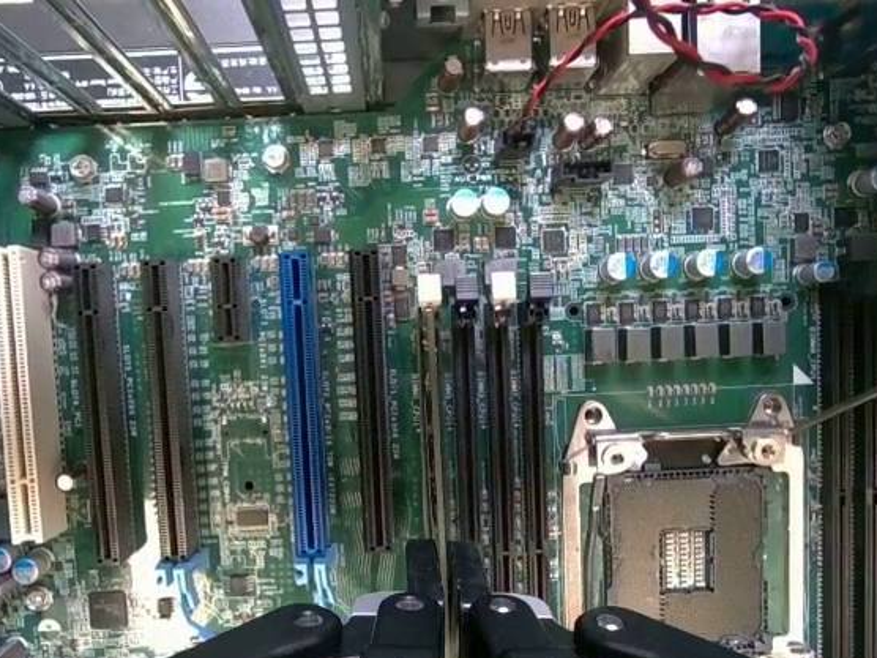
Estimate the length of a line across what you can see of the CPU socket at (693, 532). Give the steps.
Actual size ≈ 7.9 cm
Endpoints: (562, 537), (807, 529)
Size in the image = √((807 − 562)² + (537 − 529)²) = 245 px
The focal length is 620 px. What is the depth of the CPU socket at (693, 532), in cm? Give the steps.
Depth = focal length × actual size / size in the image = 620 × 7.9 / 245 = 20.0 cm
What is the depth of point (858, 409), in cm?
19.3
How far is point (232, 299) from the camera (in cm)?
18.2
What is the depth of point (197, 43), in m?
0.147
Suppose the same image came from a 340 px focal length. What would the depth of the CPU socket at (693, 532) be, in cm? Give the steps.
Depth = focal length × actual size / size in the image = 340 × 7.9 / 245 = 11.0 cm
